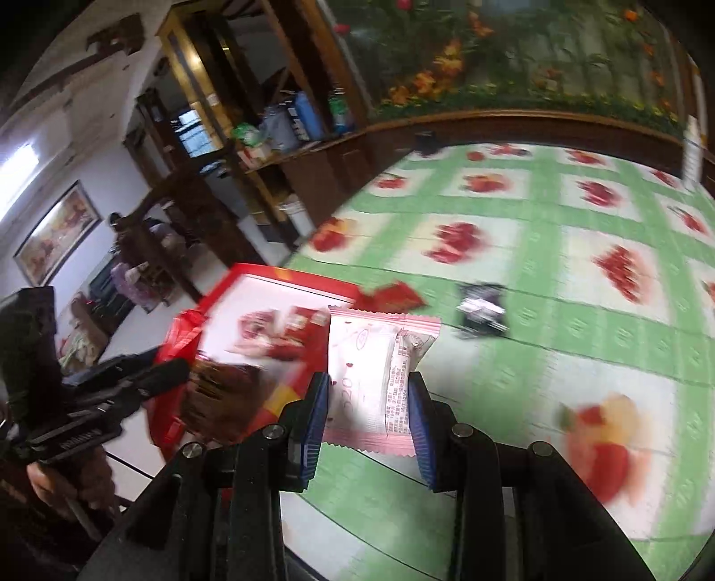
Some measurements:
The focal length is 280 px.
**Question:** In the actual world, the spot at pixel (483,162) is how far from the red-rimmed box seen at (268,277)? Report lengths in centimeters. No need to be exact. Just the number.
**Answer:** 47

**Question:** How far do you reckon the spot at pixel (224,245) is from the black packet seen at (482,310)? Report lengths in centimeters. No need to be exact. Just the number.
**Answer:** 70

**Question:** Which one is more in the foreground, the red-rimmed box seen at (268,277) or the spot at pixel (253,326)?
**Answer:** spot at pixel (253,326)

